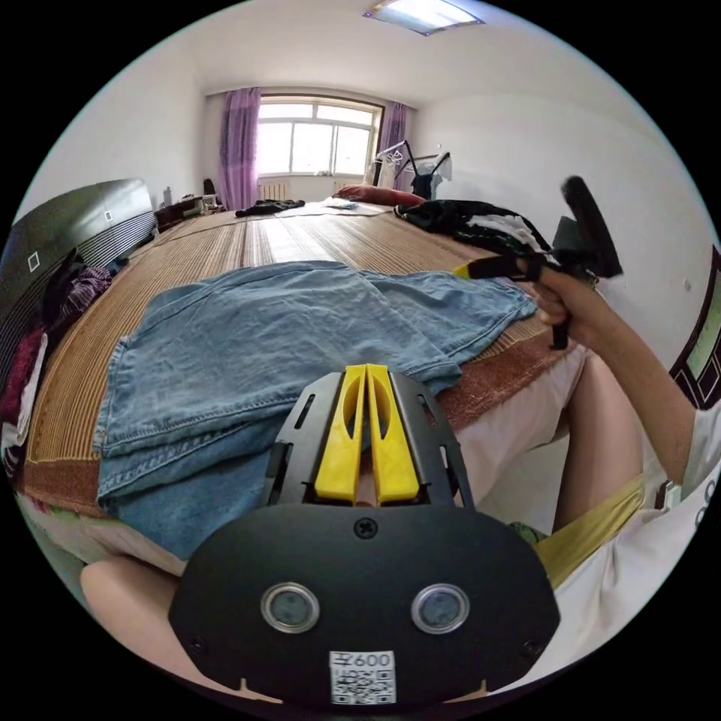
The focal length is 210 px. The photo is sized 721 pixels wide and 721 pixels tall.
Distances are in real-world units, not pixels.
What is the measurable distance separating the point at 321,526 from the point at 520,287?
0.711m

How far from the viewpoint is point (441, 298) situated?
368 mm

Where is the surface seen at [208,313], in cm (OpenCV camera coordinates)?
(-20.3, -7.1, 22.7)

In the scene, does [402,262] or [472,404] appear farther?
[402,262]

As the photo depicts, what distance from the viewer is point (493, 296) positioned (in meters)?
0.399

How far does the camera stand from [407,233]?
765 mm

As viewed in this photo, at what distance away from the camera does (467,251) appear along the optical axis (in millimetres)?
663

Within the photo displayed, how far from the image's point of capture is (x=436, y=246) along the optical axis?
67.6 centimetres

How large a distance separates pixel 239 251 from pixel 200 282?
0.334 m

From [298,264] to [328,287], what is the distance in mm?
89

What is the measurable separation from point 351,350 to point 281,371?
0.073 metres

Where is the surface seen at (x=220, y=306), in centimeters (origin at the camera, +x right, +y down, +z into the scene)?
(-18.9, -8.2, 23.4)

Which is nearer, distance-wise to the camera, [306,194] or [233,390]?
[233,390]

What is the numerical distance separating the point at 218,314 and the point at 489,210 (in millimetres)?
1201

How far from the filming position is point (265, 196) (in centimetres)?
271.2

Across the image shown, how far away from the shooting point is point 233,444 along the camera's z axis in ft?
0.464

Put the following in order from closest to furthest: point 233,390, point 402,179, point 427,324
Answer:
point 233,390 → point 427,324 → point 402,179

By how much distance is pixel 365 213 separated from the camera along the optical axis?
40.13 inches

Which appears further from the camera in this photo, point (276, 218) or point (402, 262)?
point (276, 218)

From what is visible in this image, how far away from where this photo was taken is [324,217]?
2.896ft

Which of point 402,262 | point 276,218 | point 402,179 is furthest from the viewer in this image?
point 402,179

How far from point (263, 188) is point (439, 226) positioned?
3.716 m

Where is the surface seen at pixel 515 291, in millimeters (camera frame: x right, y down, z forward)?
(379, -194, 431)
